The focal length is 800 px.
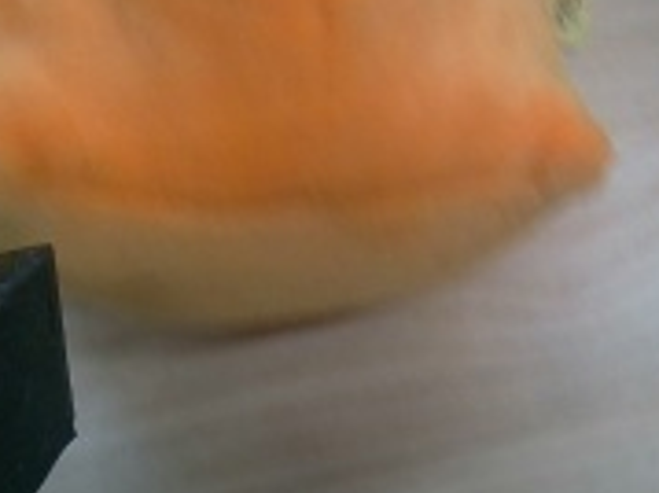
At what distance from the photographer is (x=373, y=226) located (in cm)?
12.7

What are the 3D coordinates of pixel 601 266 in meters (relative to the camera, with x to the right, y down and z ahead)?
(0.065, 0.005, 0.186)

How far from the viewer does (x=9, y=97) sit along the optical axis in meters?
0.113

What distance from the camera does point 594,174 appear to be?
135mm

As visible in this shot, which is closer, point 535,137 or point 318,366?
point 535,137

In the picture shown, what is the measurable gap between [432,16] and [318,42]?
0.062 feet

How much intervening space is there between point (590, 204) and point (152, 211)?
119 mm

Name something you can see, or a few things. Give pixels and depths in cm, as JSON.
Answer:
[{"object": "plush toy", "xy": [219, 49], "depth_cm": 11.4}]

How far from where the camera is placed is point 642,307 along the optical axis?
0.181m

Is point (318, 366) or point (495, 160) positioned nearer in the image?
point (495, 160)

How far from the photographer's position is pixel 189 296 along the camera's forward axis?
5.29 inches

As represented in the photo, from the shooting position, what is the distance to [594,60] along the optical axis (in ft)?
0.716

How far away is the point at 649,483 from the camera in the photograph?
6.33 inches

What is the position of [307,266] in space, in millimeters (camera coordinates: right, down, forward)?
(-3, 3, 131)

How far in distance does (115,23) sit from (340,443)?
0.313ft

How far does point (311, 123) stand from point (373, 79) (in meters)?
0.011

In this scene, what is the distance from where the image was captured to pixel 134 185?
0.383 feet

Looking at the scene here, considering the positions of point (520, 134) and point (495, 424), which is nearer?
point (520, 134)
